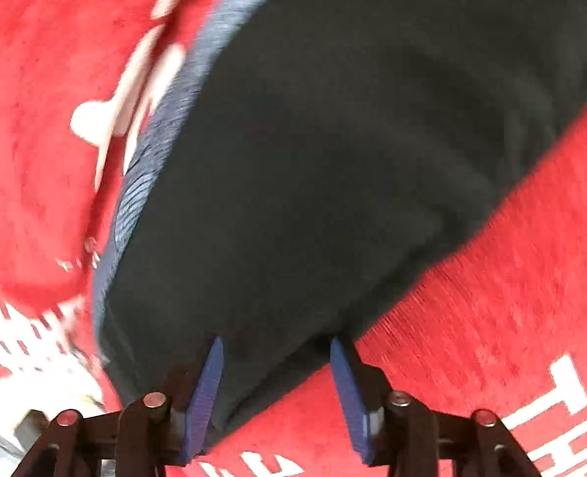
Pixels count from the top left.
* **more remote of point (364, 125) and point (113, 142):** point (113, 142)
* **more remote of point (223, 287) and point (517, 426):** point (223, 287)
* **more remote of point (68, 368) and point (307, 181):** point (68, 368)
